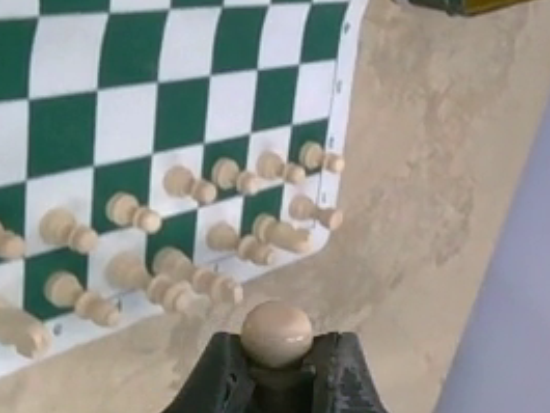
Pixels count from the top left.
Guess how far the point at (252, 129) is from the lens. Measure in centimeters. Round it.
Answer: 51 cm.
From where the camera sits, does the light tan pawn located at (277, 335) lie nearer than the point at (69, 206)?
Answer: Yep.
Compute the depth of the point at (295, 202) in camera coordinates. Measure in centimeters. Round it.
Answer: 56 cm.
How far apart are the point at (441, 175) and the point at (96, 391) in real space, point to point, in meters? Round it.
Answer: 0.35 m.
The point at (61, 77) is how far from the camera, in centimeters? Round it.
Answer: 40 cm.
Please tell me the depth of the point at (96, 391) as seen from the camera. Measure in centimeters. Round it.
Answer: 48 cm.
